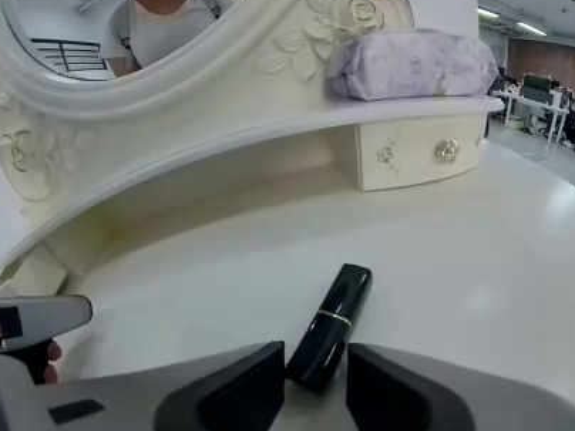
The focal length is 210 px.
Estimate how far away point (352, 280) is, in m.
0.128
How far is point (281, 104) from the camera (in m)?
0.239
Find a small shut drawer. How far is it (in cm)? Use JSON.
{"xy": [412, 157], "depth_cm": 19.6}
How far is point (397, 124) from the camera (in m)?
0.176
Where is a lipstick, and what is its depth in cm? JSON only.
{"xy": [329, 322], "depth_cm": 11.8}
